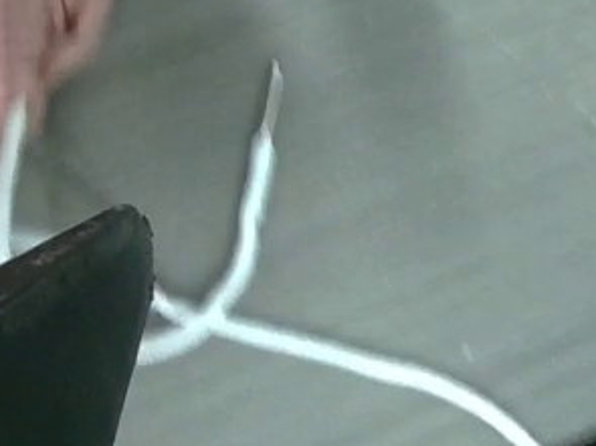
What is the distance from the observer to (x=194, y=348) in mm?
255

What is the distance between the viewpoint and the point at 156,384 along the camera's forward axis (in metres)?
0.257

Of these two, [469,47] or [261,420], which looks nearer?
[469,47]

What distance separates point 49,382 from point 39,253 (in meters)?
0.023

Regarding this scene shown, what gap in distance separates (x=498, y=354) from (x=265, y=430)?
74mm

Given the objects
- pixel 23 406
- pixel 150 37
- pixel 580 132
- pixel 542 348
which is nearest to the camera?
pixel 23 406

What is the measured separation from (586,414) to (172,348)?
13.6cm

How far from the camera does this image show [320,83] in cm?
23.4

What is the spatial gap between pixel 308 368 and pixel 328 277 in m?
0.028

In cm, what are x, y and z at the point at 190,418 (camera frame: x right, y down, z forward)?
(-2.9, 5.5, 26.2)

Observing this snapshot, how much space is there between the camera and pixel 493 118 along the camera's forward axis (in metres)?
0.244

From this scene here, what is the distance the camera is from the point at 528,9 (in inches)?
9.24

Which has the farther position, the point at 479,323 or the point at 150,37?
the point at 479,323

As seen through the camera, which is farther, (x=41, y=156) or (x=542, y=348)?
(x=542, y=348)

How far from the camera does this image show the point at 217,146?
23.6 centimetres

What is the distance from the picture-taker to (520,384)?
0.904 ft

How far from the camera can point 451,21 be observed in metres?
0.233

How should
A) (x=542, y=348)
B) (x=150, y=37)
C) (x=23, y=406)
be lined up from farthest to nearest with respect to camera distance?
(x=542, y=348), (x=150, y=37), (x=23, y=406)

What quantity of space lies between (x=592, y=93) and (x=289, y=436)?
13.5 centimetres

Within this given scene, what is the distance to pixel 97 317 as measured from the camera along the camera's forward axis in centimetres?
13.1

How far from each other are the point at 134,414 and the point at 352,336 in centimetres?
6.4

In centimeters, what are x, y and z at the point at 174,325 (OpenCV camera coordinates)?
(-3.2, 2.7, 24.8)

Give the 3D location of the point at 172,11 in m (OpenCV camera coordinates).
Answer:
(-0.031, -0.054, 0.223)
